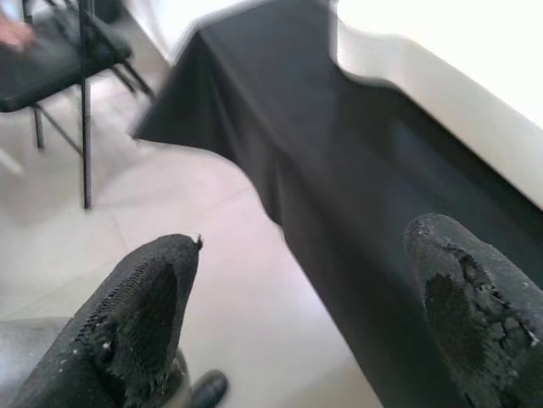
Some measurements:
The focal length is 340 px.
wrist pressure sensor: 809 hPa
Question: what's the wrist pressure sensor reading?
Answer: the wrist pressure sensor reads 809 hPa.

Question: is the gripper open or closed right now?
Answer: it's open

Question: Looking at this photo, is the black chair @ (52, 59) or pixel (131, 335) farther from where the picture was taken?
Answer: The black chair @ (52, 59)

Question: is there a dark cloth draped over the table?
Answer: yes, there is

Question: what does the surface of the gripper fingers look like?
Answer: they look rough and worn, with cracked, peeling patches.

